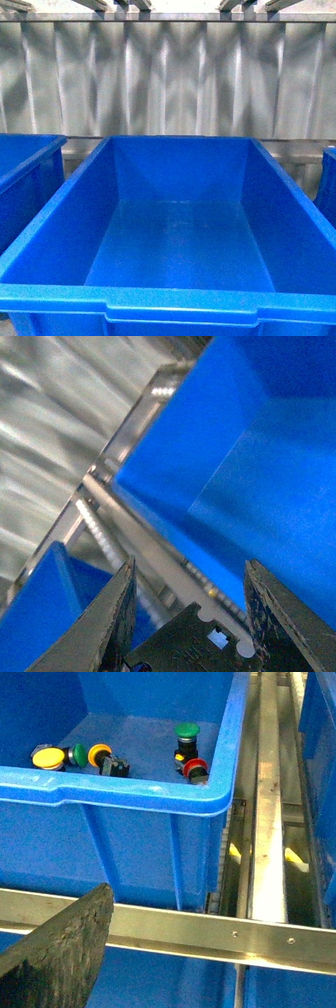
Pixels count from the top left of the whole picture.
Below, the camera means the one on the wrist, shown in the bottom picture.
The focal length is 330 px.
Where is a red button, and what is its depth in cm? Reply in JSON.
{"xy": [196, 770], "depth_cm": 50.5}
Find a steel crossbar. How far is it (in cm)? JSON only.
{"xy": [201, 928], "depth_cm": 31.8}
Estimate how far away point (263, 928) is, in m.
0.312
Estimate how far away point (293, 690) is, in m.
0.711
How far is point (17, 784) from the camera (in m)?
0.228
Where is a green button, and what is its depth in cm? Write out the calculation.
Pixel: (188, 731)
Edges: (175, 731), (200, 731)
Size in the image = 200 − 175 = 25 px
Physical size ≈ 4.0 cm
Distance from the camera = focal length × physical size ÷ size in the image = 330 × 4.0 ÷ 25 = 52.8 cm
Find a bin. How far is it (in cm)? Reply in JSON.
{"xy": [118, 793], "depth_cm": 22.5}
